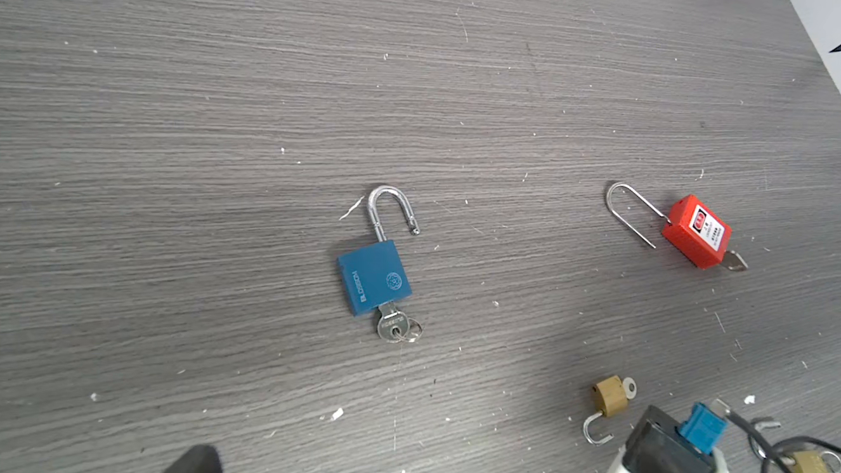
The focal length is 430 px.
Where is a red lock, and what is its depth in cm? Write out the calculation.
Location: (696, 232)
Endpoints: (671, 242), (692, 195)
Size in pixels = sqrt((692 - 671)^2 + (242 - 195)^2) = 51 px
Actual size ≈ 4.2 cm
Depth = focal length * actual size / size in pixels = 430 * 4.2 / 51 = 35.4 cm
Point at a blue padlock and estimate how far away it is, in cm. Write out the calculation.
Location: (371, 268)
Endpoints: (377, 187), (380, 335)
Size in pixels = sqrt((380 - 377)^2 + (335 - 187)^2) = 148 px
Actual size ≈ 9.2 cm
Depth = focal length * actual size / size in pixels = 430 * 9.2 / 148 = 26.7 cm
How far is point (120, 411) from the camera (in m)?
0.205
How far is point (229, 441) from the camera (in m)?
0.215
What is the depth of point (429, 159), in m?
0.314
